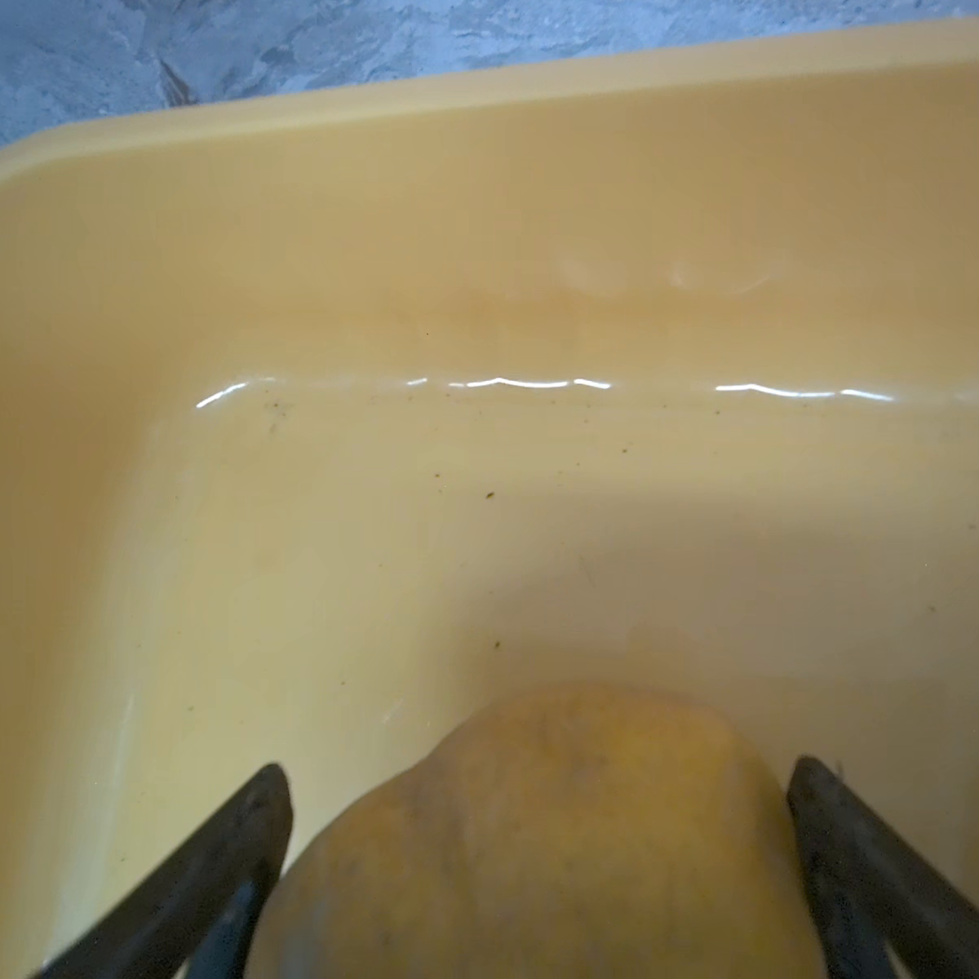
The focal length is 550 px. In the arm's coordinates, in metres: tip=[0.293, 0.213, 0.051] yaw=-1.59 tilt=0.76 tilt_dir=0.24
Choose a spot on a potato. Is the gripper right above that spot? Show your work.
Potato: pixel (537, 848)
Where the gripper would land: (545, 795)
Gap right in the picture ~ 0.004 m
Gap up in the picture ~ -0.001 m
Picture right, in the arm's axes = (cos(yaw), sin(yaw)) = (cos(-1.59), sin(-1.59)) = (-0.019, -1.000)
Picture up, in the arm's axes = (-sin(yaw), cos(yaw)) = (1.000, -0.019)
Move = gap right * picture right + gap up * picture up = 0.004 * (-0.019, -1.000) + (-0.001) * (1.000, -0.019) = (-0.001, -0.004) m
Target = tip + move = (0.293, 0.213) + (-0.001, -0.004) = (0.292, 0.209) m
Length of the move = sqrt((-0.001)**2 + (-0.004)**2) = 0.004 m
Lined up (within 0.02 m)? 0.004 < 0.02, so yes
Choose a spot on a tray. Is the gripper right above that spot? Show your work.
Tray: pixel (382, 254)
Where the gripper would land: (545, 795)
Gap right in the picture ~ -0.038 m
Gap up in the picture ~ 0.103 m
Picture right, in the arm's axes = (cos(yaw), sin(yaw)) = (cos(-1.59), sin(-1.59)) = (-0.019, -1.000)
Picture up, in the arm's axes = (-sin(yaw), cos(yaw)) = (1.000, -0.019)
Move = gap right * picture right + gap up * picture up = -0.038 * (-0.019, -1.000) + 0.103 * (1.000, -0.019) = (0.104, 0.036) m
Target = tip + move = (0.293, 0.213) + (0.104, 0.036) = (0.397, 0.249) m
Length of the move = sqrt(0.104**2 + 0.036**2) = 0.110 m
Lined up (within 0.02 m)? 0.110 >= 0.02, so no
